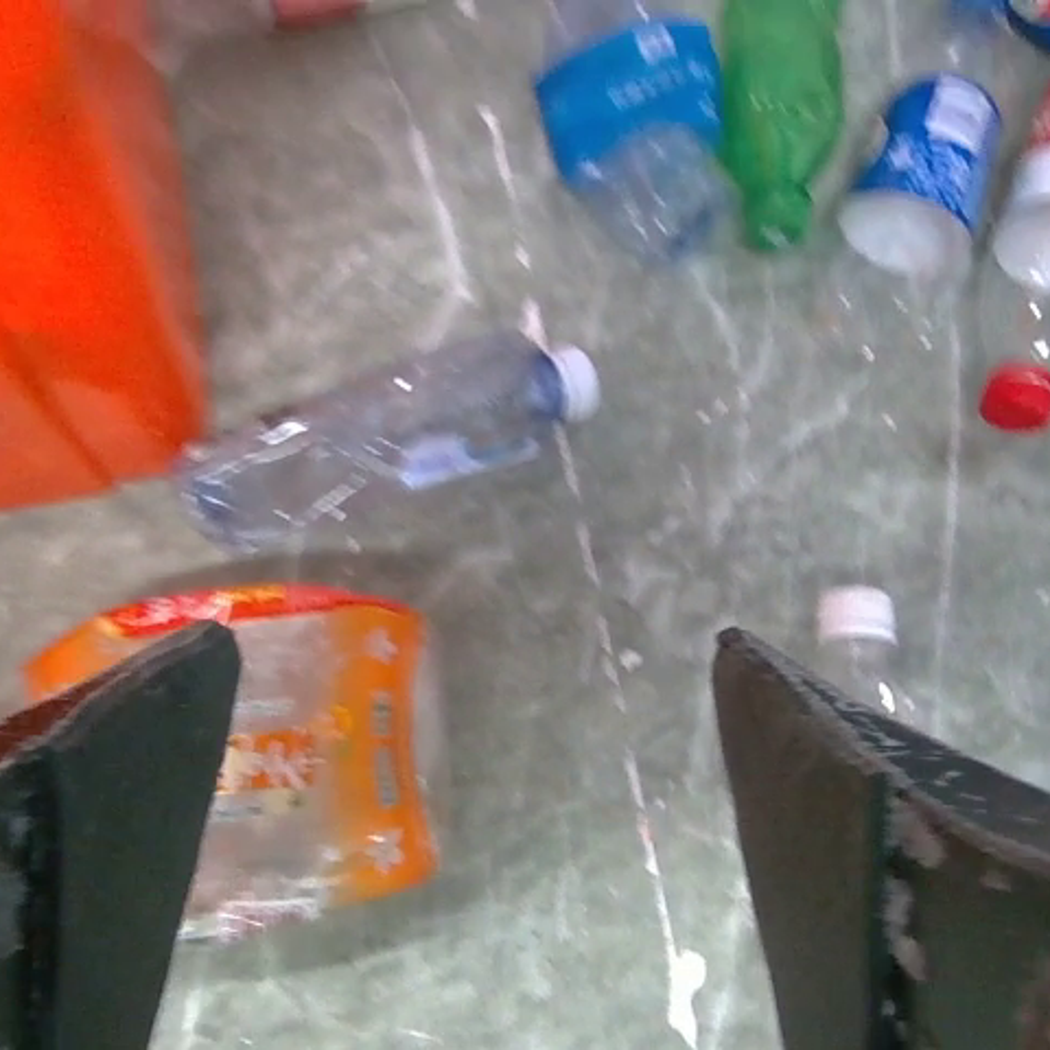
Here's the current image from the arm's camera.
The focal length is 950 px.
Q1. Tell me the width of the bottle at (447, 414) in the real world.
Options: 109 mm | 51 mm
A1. 51 mm

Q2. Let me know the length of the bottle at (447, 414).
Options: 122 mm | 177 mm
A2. 177 mm

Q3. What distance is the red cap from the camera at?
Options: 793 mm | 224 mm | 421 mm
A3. 421 mm

